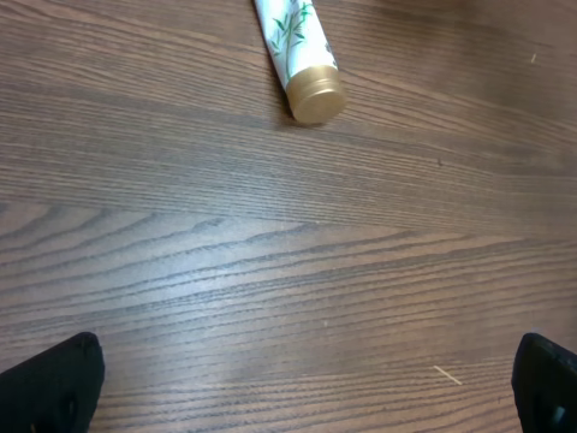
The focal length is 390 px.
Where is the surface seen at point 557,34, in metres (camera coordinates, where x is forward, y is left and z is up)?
(0.541, -0.386, 0.262)

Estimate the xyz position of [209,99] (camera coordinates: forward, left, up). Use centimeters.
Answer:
(32.5, 6.5, 9.7)

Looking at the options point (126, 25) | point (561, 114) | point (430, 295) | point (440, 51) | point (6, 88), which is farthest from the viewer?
point (561, 114)

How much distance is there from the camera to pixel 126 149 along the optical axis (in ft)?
0.955

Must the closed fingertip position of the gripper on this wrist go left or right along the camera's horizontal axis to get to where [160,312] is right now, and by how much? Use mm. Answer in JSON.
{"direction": "left", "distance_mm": 91}

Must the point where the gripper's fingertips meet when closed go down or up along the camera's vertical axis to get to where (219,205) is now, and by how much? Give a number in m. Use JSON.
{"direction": "up", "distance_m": 0.043}

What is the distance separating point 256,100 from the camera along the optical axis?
0.340 metres

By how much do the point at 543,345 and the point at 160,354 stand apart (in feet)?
0.792

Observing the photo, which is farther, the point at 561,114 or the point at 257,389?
the point at 561,114

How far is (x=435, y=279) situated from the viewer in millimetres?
360

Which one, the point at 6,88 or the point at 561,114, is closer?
the point at 6,88

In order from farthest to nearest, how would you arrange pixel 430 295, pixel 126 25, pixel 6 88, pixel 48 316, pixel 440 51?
pixel 440 51
pixel 430 295
pixel 126 25
pixel 6 88
pixel 48 316

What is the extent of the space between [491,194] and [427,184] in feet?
0.281

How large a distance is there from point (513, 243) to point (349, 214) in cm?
20.0

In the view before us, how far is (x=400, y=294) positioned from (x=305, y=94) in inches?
7.50

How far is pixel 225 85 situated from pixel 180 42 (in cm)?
5.0

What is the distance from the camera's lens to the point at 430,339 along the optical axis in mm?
342

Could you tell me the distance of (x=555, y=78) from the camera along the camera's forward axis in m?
0.511

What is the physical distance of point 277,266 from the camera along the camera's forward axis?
0.309m

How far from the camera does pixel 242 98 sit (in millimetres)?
336

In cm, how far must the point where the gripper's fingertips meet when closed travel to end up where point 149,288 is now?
20.4

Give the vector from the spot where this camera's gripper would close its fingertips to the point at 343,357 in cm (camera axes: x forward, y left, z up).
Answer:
(21.5, -4.1, -7.9)

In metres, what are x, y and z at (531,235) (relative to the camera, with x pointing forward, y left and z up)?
(0.420, -0.270, -0.021)

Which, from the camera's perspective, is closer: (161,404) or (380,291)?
(161,404)

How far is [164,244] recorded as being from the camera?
28.4 cm

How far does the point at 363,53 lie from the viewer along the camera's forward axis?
0.399m

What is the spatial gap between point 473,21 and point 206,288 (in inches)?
18.07
